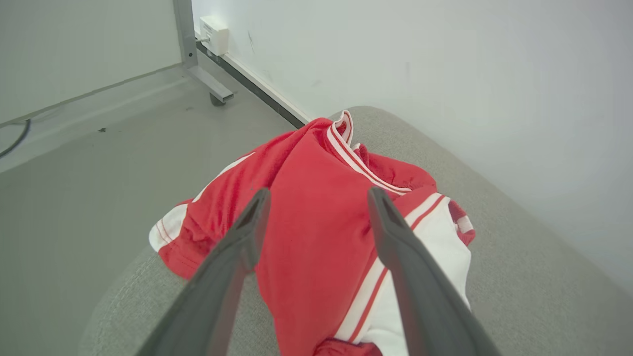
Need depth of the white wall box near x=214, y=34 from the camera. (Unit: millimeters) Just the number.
757
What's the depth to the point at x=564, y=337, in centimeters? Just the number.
26.3
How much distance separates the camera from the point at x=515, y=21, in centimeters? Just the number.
39.8
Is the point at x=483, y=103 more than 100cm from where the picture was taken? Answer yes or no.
no
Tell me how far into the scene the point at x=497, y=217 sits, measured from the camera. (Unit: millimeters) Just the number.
371
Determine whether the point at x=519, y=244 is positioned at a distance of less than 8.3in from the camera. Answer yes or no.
no
